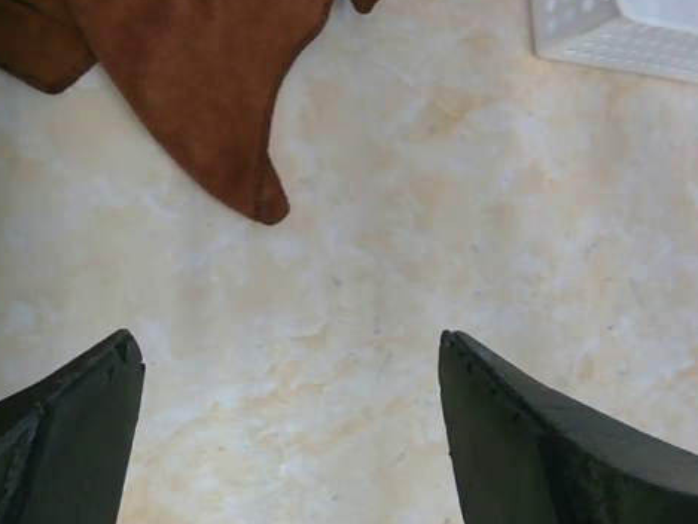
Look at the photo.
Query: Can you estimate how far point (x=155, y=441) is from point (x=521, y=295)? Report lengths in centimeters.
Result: 26.0 cm
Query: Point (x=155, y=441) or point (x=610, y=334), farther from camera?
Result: Point (x=610, y=334)
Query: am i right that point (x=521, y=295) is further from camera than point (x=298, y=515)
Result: Yes
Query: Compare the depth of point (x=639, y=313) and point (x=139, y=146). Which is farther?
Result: Point (x=639, y=313)
